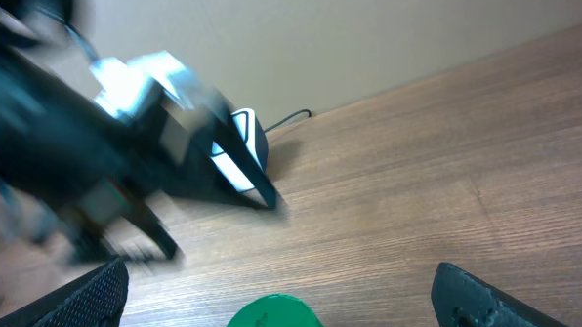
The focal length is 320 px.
The distance from the camera to point (548, 273) exceeds that to point (7, 172) by 0.105 meters.
Point (517, 248) is at a depth of 0.250 meters.
Between point (113, 51) and point (534, 91), the one closer to the camera is point (534, 91).
Between point (66, 309) and point (3, 308), the greater distance from the camera belongs to point (3, 308).
As the crow flies, point (517, 248) to point (66, 309) is 0.291 meters.
